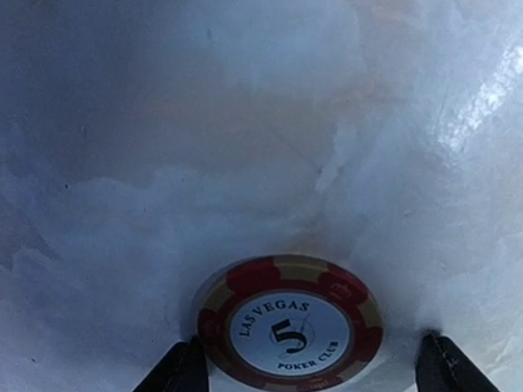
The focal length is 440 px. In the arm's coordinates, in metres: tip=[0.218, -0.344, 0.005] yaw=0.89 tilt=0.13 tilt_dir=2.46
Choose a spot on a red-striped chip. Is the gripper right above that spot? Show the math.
Red-striped chip: at (289, 323)
Where the gripper would land: (311, 361)
Error right in the image: about -0.004 m
Error up in the image: about 0.015 m
Image right, in the arm's axes = (cos(yaw), sin(yaw)) = (cos(0.89), sin(0.89)) = (0.629, 0.777)
Image up, in the arm's axes = (-sin(yaw), cos(yaw)) = (-0.777, 0.629)
Move = error right * image right + error up * image up = -0.004 * (0.629, 0.777) + 0.015 * (-0.777, 0.629) = (-0.014, 0.006) m
New position = tip + move = (0.218, -0.344) + (-0.014, 0.006) = (0.204, -0.338) m
Distance to move = sqrt((-0.014)^2 + 0.006^2) = 0.015 m
Lined up (within 0.02 m)? 0.015 < 0.02, so yes
